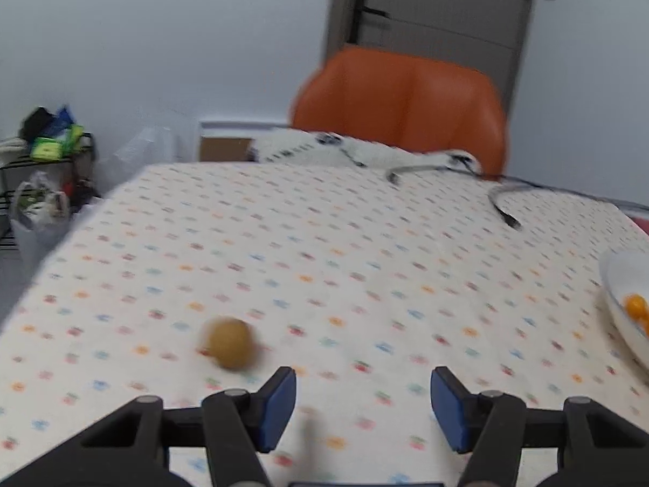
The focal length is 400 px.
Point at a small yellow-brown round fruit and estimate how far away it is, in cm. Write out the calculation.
Position in the image: (230, 342)
Opposite edges: (231, 318), (231, 370)
Size in pixels = 370 - 318 = 52 px
Physical size: about 2.7 cm
Distance from the camera = focal length * physical size / size in pixels = 400 * 2.7 / 52 = 20.8 cm
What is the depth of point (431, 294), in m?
0.29
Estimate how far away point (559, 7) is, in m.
1.23
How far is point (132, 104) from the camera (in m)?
1.38
